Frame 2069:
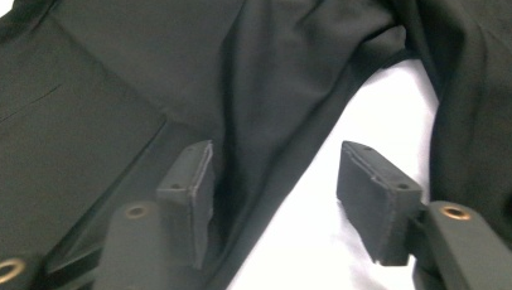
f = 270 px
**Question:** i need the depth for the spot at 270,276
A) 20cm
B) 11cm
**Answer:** B

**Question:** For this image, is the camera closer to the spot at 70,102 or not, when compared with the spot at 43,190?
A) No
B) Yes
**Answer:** A

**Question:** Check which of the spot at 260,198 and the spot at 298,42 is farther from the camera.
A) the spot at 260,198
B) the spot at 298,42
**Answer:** B

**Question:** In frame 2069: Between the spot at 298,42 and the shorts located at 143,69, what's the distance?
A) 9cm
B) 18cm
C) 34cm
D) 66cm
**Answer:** A

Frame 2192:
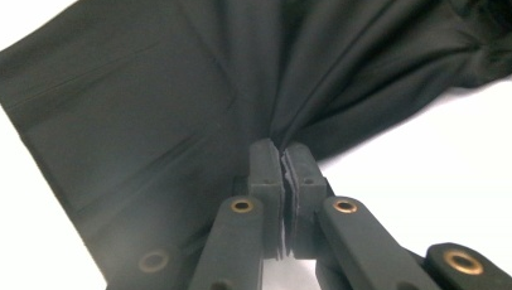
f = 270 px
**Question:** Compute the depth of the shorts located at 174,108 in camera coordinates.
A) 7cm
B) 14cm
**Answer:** B

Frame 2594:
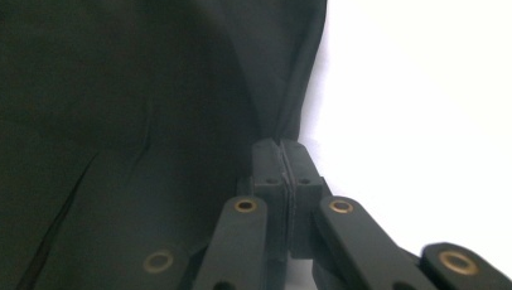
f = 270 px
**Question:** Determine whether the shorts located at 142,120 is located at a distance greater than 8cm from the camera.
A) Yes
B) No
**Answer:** A

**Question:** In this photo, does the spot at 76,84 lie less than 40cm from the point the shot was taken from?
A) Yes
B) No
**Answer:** A

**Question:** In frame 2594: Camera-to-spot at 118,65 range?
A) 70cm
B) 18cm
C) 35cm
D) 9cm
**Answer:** B

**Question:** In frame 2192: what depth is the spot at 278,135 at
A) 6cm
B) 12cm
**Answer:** B

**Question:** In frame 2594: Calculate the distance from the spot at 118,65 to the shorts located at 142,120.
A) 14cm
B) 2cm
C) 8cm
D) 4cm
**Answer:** D

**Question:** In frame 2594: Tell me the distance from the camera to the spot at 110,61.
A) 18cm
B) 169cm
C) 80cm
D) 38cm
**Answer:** A

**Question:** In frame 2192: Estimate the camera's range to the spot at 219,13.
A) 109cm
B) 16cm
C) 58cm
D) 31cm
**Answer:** B

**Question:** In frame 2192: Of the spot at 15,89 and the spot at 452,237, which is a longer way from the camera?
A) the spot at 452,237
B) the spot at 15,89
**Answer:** B

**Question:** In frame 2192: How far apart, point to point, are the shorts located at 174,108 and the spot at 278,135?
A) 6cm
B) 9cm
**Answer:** A

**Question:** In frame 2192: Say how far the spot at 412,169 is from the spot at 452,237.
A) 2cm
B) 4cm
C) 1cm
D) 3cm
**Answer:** B

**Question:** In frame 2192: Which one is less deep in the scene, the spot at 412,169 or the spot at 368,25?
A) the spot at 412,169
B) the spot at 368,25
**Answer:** A

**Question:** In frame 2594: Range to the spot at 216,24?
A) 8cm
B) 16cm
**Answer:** B

